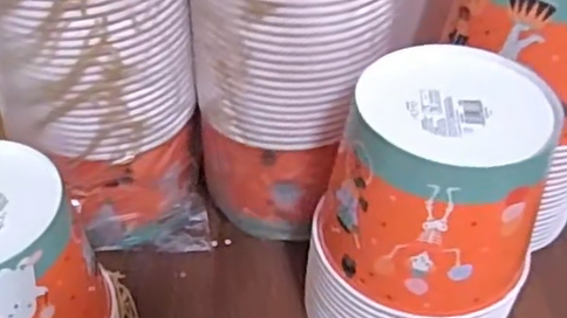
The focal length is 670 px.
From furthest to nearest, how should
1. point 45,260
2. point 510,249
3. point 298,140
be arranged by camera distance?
point 298,140, point 510,249, point 45,260

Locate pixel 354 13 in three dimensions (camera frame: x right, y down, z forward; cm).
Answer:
(4.9, -10.3, 49.5)

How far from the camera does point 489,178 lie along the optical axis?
1.396 feet

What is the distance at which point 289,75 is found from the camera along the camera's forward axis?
0.527 meters

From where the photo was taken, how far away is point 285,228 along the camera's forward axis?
0.647 meters

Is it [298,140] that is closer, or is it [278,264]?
[298,140]

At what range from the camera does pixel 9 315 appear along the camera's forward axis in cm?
41.7

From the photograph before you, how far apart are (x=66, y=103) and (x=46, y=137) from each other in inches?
1.65

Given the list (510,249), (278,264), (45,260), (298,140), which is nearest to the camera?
(45,260)

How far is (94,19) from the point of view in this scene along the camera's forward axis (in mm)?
467

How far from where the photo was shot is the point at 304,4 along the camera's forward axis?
0.483 meters

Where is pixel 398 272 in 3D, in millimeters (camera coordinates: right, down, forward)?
(79, 80, 476)

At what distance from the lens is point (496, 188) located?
431 mm

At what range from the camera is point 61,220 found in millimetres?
440

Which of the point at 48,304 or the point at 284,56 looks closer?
the point at 48,304

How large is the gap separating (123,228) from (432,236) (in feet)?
1.030

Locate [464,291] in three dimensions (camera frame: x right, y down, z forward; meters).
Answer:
(0.124, 0.093, 0.479)

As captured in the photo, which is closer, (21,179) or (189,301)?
(21,179)

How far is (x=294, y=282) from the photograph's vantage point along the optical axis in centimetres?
62.7

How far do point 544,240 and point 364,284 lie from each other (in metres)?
0.265

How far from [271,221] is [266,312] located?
0.088 meters

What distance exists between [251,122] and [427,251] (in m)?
0.180

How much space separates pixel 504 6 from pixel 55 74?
0.338 meters
